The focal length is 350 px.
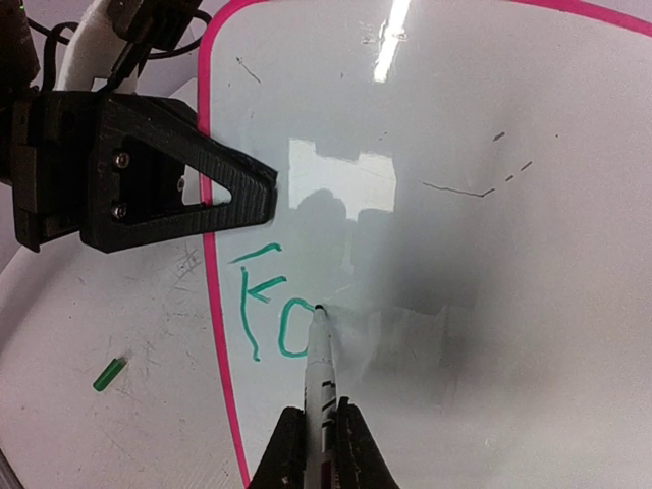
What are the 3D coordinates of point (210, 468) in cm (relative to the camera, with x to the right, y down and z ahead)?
(-9.0, 18.7, 24.6)

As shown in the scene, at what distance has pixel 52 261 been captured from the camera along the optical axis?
41.9cm

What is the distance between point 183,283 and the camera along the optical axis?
0.361 metres

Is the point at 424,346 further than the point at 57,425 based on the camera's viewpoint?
No

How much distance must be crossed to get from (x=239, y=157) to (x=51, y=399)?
14.90 inches

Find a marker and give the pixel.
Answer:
(320, 357)

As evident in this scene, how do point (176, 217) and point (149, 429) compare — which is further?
point (149, 429)

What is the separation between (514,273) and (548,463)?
0.120m

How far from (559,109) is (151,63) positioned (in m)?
0.751

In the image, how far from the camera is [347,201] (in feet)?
0.402

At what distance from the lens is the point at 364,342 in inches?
5.43

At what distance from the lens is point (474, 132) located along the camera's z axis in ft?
0.345

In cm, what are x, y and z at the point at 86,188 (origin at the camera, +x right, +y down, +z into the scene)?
(-10.0, -2.4, 12.8)

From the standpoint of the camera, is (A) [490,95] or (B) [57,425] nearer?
(A) [490,95]

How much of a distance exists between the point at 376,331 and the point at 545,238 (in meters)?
0.074

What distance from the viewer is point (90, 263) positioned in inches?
15.85

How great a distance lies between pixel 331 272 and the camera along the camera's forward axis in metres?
0.132

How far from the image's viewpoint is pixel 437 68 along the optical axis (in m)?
0.101
